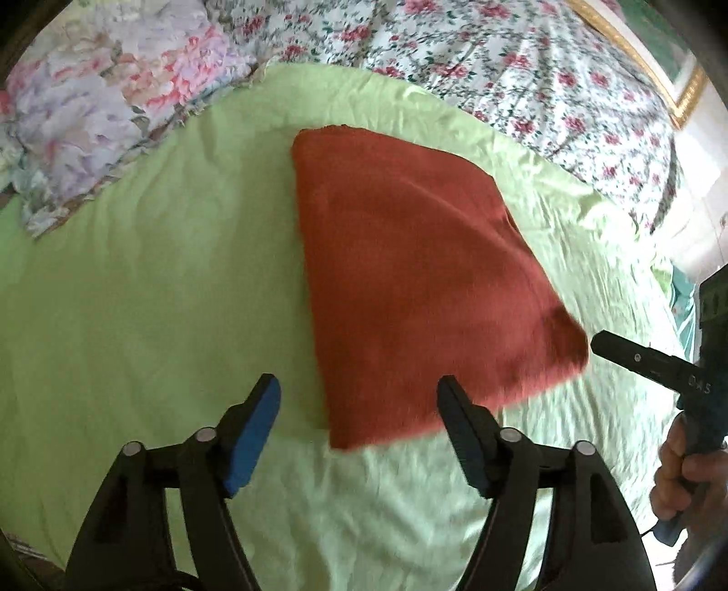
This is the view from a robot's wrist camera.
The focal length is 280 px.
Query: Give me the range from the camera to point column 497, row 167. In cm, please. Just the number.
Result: 36.7
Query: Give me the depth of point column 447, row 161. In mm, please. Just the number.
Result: 281
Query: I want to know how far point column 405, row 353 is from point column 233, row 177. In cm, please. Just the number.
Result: 23.1
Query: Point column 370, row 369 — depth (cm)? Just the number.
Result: 16.3
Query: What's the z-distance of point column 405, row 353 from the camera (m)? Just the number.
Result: 0.172
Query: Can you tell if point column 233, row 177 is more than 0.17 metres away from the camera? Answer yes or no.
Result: yes
